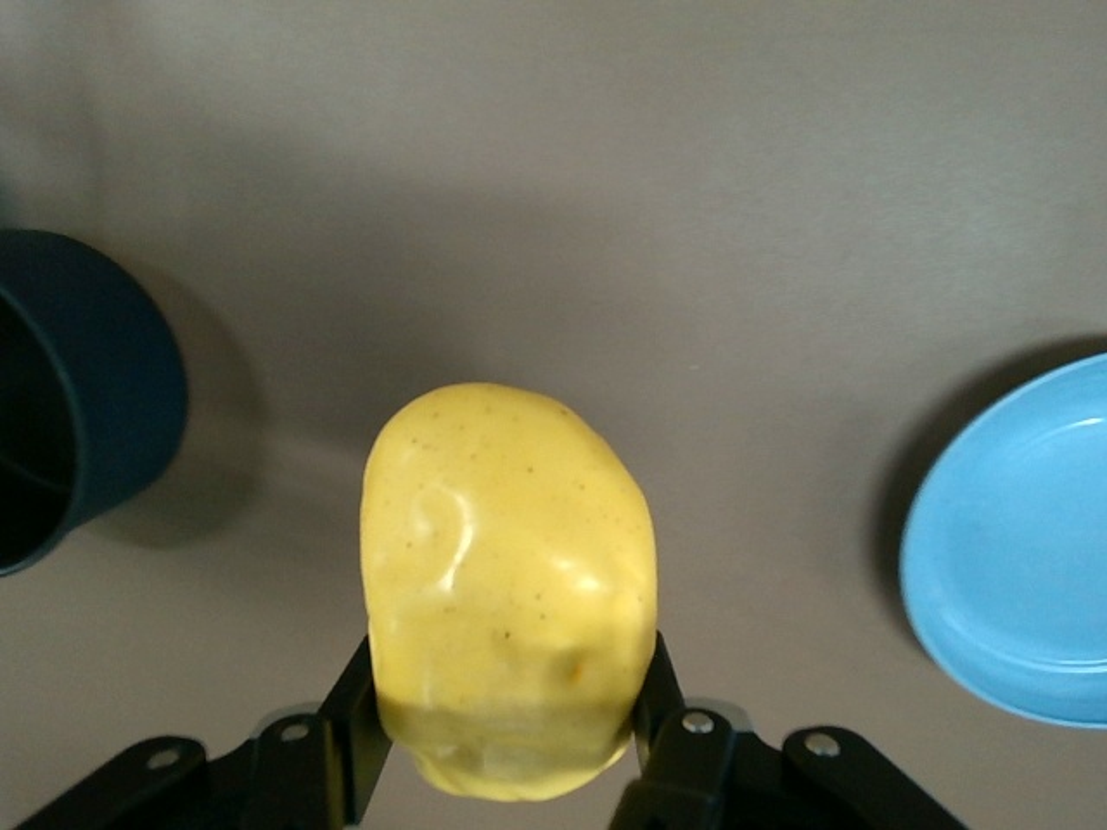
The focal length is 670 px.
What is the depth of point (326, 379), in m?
0.364
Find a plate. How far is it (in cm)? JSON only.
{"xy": [1005, 531], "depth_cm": 33.1}
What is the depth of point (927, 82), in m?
0.287
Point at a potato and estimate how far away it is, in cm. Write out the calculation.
Location: (509, 562)
Opposite edges: (365, 592), (656, 592)
Span in the image = 656 - 365 = 291 px
True span ≈ 5.8 cm
Distance from the camera = focal length × true span / span in the image = 670 × 5.8 / 291 = 13.4 cm
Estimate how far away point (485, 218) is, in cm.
33.0
